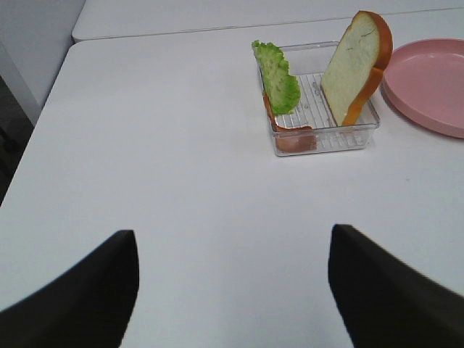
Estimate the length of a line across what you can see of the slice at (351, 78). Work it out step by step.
Physical size: about 13.6 cm
Edges: (333, 115), (382, 18)
Size in the image = sqrt((382 - 333)^2 + (115 - 18)^2) = 109 px
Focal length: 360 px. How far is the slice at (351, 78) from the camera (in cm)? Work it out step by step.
Distance = focal length * physical size / size in the image = 360 * 13.6 / 109 = 44.9 cm
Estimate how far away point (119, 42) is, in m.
0.680
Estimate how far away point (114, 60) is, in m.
0.641
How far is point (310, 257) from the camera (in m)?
0.381
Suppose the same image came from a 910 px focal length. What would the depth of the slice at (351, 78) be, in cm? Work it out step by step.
Distance = focal length * physical size / size in the image = 910 * 13.6 / 109 = 113.5 cm
